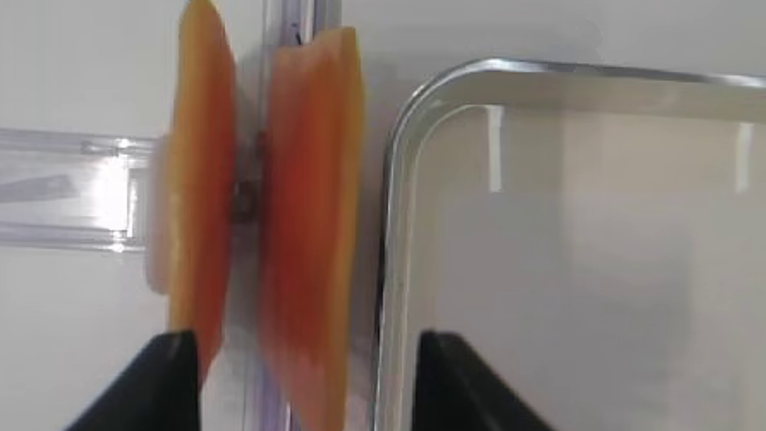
**Question:** how far in front of the tool tip is the white tray located at [392, 244], along the approach
Reply in plain English.
**Answer:** 5 inches along the approach axis.

**Question:** Is the white tray located at [392, 244] sitting left or right of the fingertips? Reply in plain English.
**Answer:** I'm going with right.

